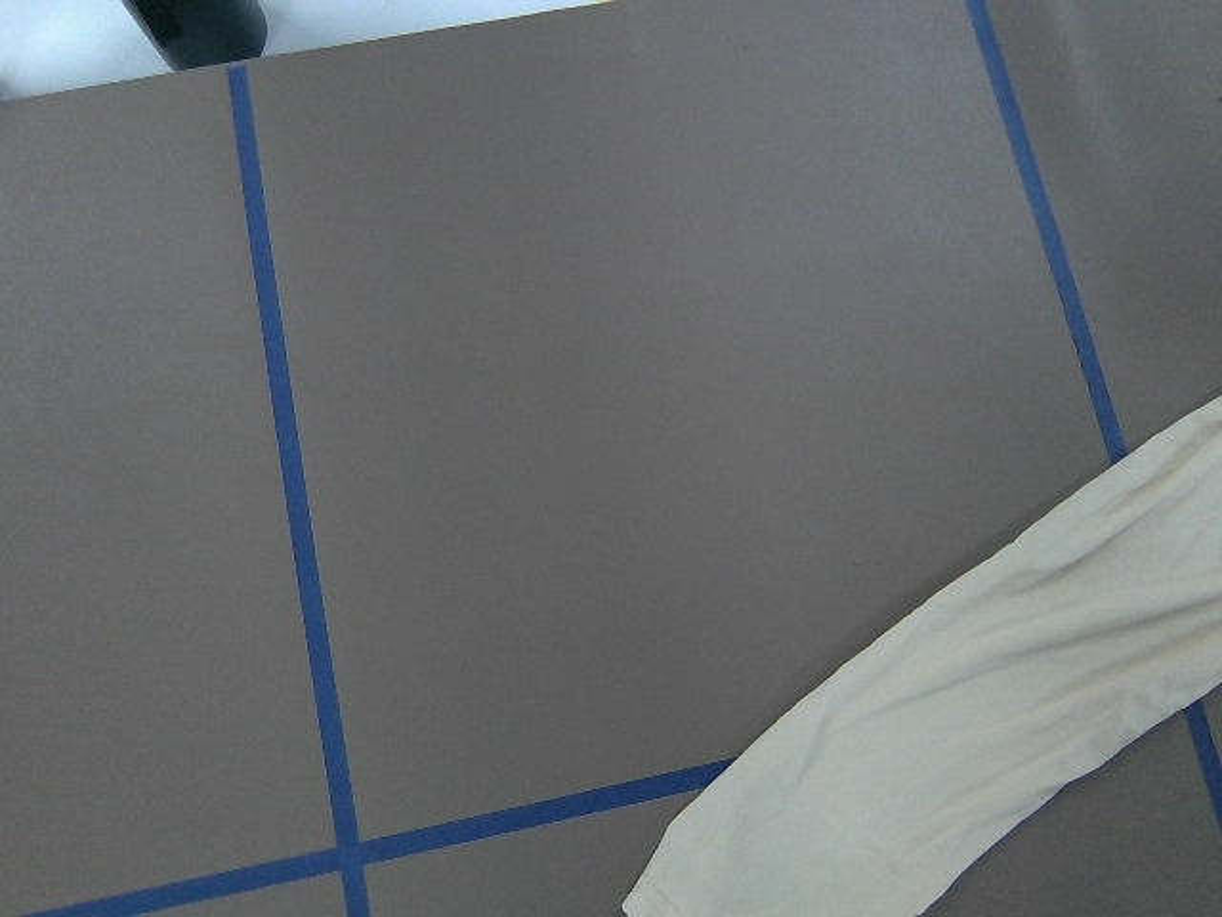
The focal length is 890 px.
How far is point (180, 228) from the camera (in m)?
0.446
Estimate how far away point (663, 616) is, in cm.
42.1
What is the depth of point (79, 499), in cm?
41.9
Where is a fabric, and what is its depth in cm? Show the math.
Position in the image: (1058, 650)
Endpoints: (899, 625), (1038, 805)
Apparent span = √((1038 - 899)² + (805 - 625)²) = 227 px
True span ≈ 10.2 cm
Depth = focal length × true span / apparent span = 890 × 10.2 / 227 = 40.0 cm
